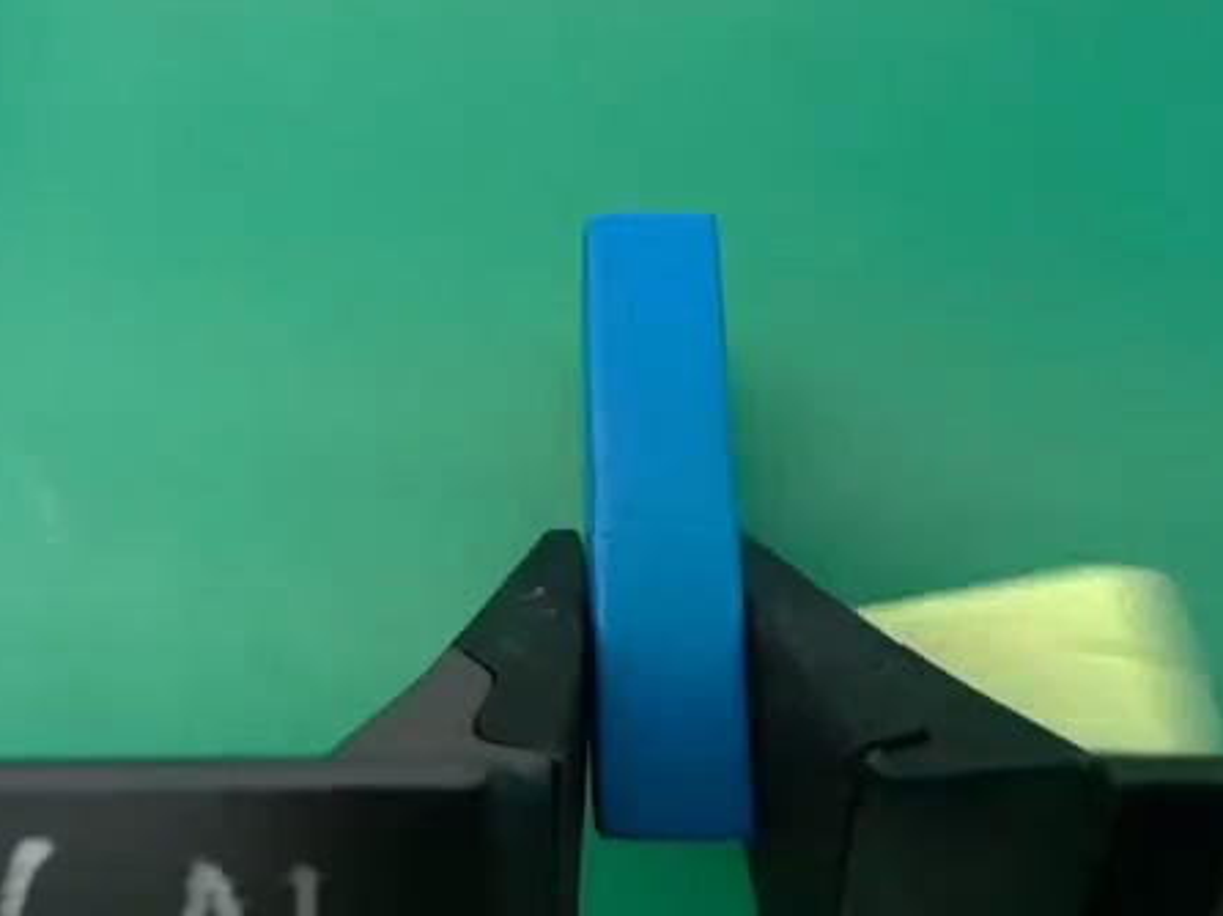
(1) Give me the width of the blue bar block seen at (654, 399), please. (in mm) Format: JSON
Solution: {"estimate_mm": 14}
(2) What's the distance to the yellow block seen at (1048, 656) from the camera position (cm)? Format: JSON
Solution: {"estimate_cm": 8.5}
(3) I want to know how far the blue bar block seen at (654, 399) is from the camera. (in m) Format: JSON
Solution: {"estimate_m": 0.084}
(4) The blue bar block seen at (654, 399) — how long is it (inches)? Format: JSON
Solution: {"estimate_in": 2.3}
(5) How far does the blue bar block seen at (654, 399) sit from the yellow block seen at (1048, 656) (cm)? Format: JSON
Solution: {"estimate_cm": 4.6}
